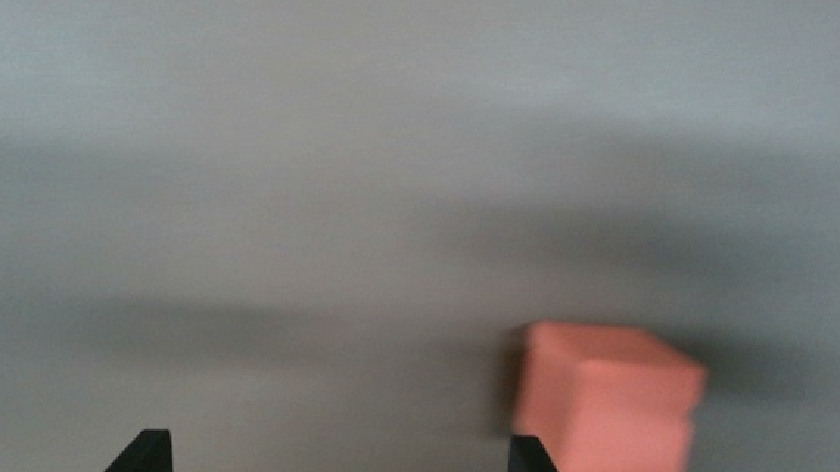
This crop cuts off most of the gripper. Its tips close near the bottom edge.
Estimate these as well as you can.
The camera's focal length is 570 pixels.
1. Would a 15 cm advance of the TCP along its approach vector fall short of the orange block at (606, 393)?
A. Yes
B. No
B
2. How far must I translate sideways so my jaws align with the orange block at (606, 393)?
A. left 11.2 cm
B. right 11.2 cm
B
